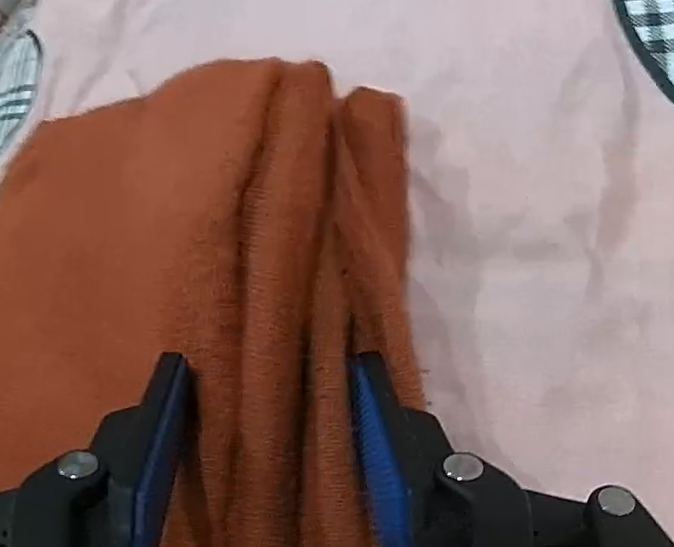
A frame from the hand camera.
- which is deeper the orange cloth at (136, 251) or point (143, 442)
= orange cloth at (136, 251)
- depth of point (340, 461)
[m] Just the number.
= 0.104
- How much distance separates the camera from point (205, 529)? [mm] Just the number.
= 98
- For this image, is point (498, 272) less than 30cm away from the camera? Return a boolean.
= true
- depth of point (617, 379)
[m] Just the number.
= 0.113
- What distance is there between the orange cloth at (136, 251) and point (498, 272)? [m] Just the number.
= 0.096
